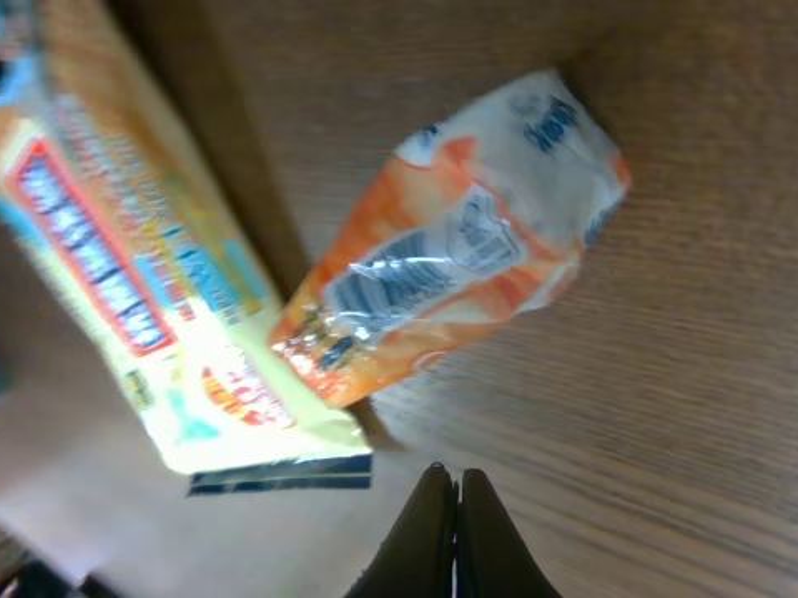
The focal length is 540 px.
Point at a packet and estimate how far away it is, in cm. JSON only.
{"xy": [487, 201], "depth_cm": 8.5}
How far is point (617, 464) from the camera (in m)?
0.151
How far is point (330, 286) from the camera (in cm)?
10.7
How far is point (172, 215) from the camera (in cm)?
17.6
